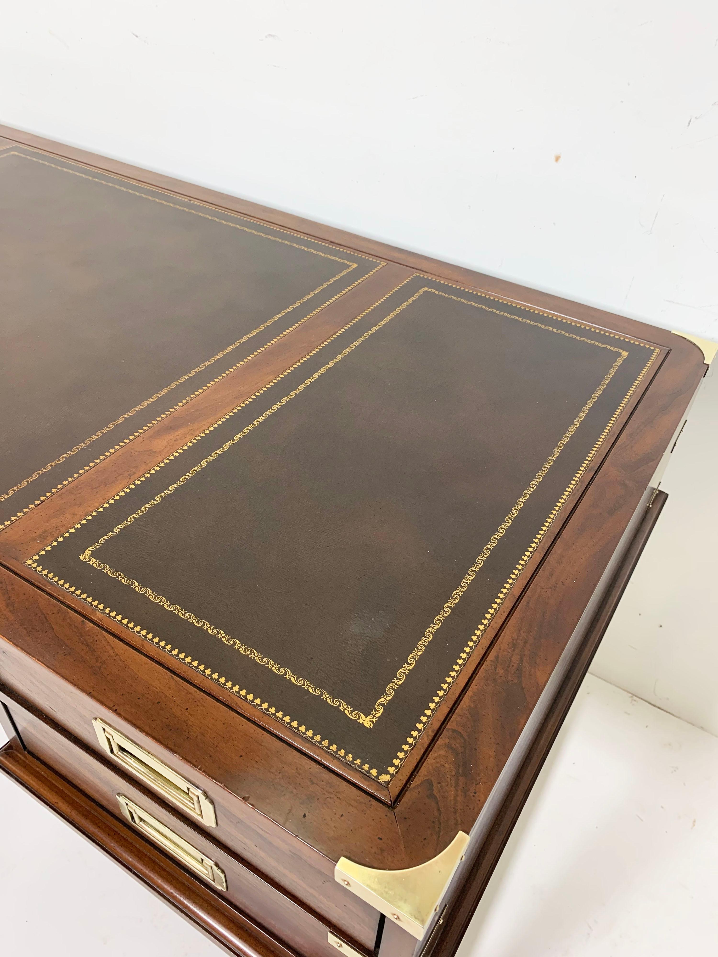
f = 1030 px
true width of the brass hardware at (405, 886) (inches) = 2.0
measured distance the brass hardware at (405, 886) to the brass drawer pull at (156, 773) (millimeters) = 204
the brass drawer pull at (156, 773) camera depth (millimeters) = 673
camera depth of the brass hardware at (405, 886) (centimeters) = 54.5
